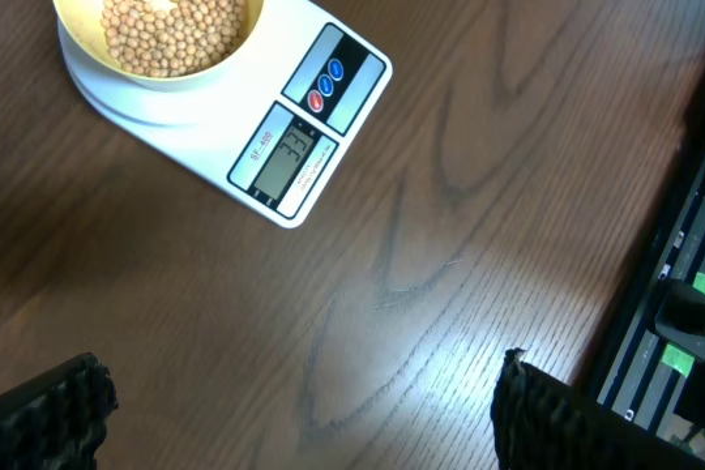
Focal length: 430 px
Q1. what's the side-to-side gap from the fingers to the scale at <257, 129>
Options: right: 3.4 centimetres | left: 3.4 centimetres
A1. left: 3.4 centimetres

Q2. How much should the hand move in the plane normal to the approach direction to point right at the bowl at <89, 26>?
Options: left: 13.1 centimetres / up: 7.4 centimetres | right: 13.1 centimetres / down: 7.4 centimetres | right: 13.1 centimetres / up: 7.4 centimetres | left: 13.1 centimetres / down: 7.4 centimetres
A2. left: 13.1 centimetres / up: 7.4 centimetres

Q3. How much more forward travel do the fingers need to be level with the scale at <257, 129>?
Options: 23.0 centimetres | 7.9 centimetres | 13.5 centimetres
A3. 23.0 centimetres

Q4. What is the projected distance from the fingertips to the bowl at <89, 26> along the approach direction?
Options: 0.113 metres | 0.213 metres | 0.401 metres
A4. 0.213 metres

